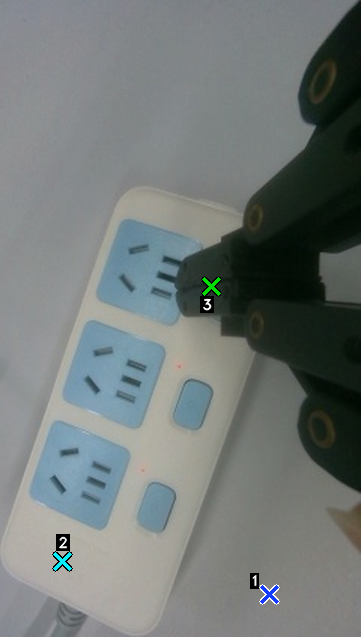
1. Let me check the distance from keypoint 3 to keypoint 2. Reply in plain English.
I'd say 12.4 cm.
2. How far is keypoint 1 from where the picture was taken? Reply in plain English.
It's 14.4 cm away.
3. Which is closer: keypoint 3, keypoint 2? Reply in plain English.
Keypoint 3, it seems.
